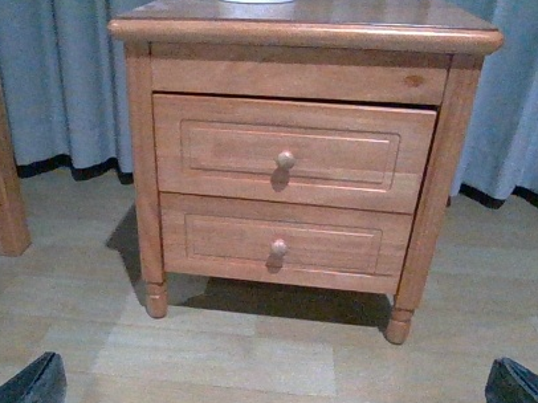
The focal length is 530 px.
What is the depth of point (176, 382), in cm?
80.1
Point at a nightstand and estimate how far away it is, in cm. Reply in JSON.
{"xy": [298, 127], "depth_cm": 68.8}
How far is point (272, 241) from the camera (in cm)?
78.0
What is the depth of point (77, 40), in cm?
113.4
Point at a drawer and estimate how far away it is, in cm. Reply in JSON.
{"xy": [349, 157], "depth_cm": 69.6}
